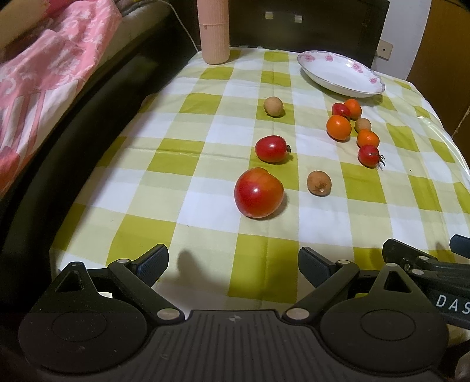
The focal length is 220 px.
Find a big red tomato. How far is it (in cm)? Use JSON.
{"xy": [258, 191], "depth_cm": 18.1}
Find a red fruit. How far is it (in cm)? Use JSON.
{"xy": [271, 149], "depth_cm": 22.8}
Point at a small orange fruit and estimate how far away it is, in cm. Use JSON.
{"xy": [338, 126], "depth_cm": 25.6}
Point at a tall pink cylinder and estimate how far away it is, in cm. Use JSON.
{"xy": [213, 12], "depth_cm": 29.5}
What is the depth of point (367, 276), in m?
0.082
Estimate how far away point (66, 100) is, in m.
0.155
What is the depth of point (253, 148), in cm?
25.7
